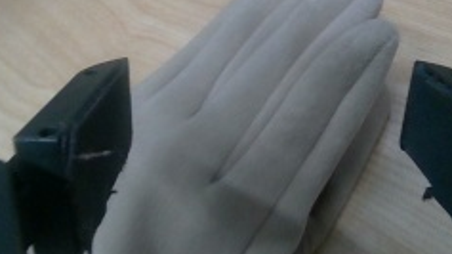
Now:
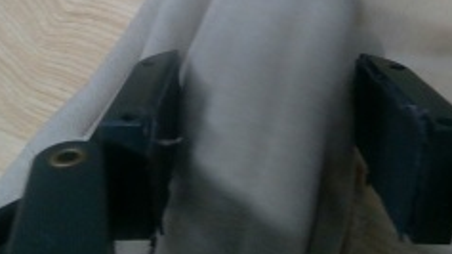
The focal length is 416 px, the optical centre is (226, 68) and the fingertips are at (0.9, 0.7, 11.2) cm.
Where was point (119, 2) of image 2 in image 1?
[173, 31]
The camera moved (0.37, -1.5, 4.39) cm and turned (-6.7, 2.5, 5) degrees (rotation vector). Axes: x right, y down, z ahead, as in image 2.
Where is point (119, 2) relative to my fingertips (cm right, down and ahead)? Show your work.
In image 1: (173, 31)
Lens distortion: small
Without the rotation = (173, 31) rotated by (6.7, -2.5, -5) degrees = (148, -13)
Disparity in x = 148 - 119 = 29 px
Pixels from centre = 148 - 226 = -78 px
Depth = (focal length * move right - pixels from centre * move ahead) / disparity = (416 * 0.37 - (-78) * 4.39) / 29 = (153.92 - (-342.42)) / 29 = 496.34 / 29 = 17.1 cm
Right of the camera = (x - centre x) * depth / focal length = (119 - 226) * 17.1 / 416 = -4.4 cm
Down from the camera = (y - centre y) * depth / focal length = (2 - 68) * 17.1 / 416 = -2.7 cm
From the fingertips = (right, down, depth) - fingertips = (-4.4, -2.7, 17.1) - (0.9, 0.7, 11.2) = (-5.3, -3.4, 5.9) cm
Between the fingers? no
